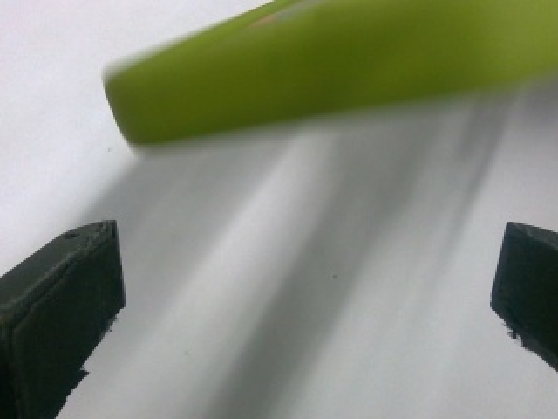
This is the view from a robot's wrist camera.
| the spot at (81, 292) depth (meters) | 0.072 |
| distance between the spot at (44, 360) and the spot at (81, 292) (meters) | 0.014 |
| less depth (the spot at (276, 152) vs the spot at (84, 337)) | spot at (84, 337) |
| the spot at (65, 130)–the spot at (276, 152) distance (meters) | 0.107 |
